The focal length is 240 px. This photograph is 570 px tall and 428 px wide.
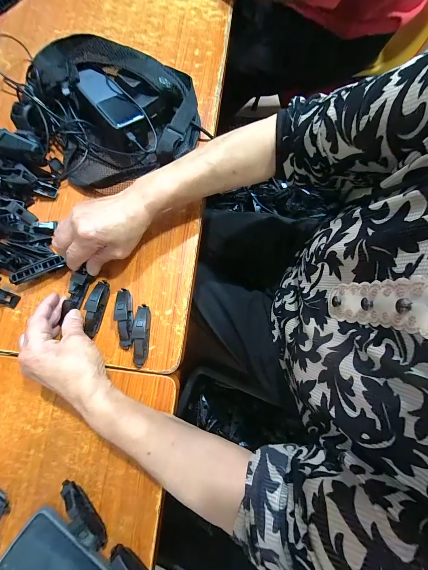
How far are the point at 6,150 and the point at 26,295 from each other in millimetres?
223

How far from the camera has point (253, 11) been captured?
1.651ft

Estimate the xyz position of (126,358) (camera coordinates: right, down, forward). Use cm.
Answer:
(-11.8, 9.9, 32.6)

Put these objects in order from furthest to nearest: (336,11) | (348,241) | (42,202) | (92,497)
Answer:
1. (336,11)
2. (42,202)
3. (92,497)
4. (348,241)

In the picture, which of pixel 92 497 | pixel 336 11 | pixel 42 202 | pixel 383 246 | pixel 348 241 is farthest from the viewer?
pixel 336 11

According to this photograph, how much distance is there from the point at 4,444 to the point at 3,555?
0.117 meters

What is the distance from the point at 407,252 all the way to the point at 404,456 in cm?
14.6

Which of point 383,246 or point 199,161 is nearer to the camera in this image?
point 383,246

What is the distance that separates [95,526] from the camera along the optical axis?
0.931 feet

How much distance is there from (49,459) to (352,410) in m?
0.364

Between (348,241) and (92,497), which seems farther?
(92,497)

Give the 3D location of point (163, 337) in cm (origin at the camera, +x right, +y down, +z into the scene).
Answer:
(-6.9, 7.3, 33.1)

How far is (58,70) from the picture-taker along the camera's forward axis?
1.191ft

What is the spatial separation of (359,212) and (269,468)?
0.277m

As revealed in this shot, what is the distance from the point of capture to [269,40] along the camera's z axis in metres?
0.566

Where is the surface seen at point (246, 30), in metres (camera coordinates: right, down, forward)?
(0.075, -0.578, 0.547)

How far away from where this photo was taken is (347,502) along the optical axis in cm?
18.3

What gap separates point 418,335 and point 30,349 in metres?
0.354

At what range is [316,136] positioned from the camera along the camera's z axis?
0.260 meters

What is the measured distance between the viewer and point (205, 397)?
2.297 ft

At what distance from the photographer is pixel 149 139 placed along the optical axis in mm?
399

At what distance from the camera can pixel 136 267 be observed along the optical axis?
13.94 inches

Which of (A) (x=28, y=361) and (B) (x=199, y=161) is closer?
(A) (x=28, y=361)
